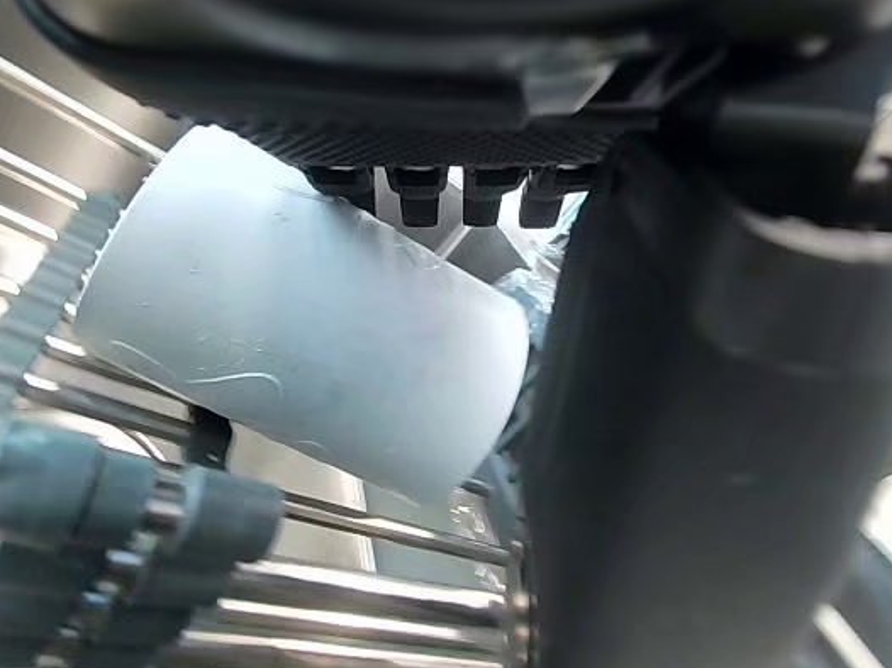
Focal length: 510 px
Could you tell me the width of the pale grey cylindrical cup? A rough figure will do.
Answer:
6 cm.
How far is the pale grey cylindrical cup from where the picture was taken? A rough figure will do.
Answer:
11 cm.
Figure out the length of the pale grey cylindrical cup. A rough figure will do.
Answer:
10 cm.
